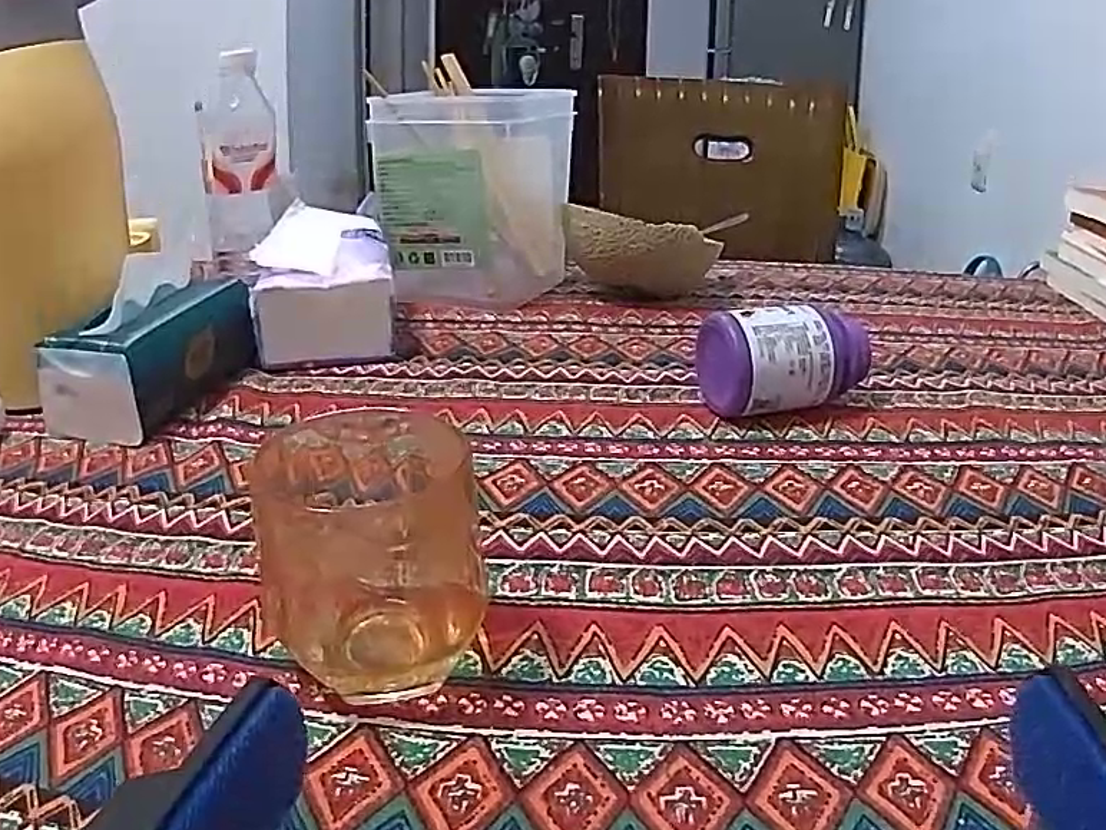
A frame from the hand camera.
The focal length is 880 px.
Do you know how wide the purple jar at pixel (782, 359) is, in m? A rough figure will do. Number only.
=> 0.06
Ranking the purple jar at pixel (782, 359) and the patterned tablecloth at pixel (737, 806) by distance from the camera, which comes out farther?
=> purple jar
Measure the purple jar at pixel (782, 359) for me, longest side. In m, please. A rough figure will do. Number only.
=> 0.11
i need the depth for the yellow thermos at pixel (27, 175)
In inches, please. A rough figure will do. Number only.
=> 18
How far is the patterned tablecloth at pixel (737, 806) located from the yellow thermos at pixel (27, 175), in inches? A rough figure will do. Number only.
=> 22
